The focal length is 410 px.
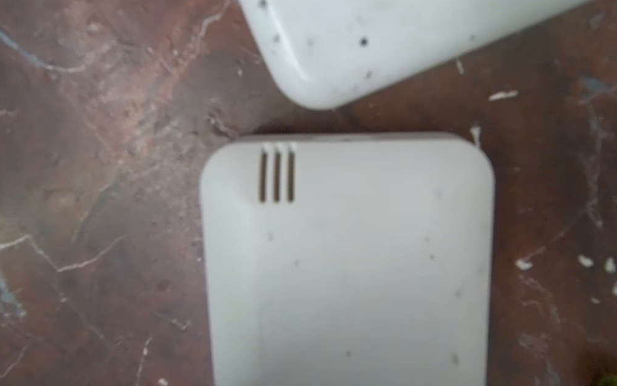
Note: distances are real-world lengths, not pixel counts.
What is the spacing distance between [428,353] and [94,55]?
0.09m

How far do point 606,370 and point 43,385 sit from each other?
143mm

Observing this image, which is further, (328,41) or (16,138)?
(16,138)

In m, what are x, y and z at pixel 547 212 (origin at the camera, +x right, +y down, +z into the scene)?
(0.055, 0.004, 0.091)

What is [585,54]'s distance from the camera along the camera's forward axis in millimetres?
81

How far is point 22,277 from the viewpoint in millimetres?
107

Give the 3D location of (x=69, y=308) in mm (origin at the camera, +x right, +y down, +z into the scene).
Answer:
(-58, 26, 109)

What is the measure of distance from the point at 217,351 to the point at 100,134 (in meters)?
0.05

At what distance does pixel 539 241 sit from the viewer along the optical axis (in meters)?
0.09

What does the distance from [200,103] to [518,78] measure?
6.8 cm

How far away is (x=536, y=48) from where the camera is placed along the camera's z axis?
0.08 meters

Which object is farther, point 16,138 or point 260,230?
point 16,138

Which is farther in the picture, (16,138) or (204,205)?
(16,138)

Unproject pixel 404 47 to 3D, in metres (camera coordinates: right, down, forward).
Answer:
(0.016, -0.023, 0.069)

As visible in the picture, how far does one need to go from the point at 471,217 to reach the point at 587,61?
0.145 feet

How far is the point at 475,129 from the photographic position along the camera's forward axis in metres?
0.09

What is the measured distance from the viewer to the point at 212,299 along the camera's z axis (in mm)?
79

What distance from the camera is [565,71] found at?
83 millimetres

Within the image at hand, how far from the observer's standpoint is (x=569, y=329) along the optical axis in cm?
9.8

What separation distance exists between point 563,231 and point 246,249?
7.2 cm

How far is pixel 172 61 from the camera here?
90 millimetres
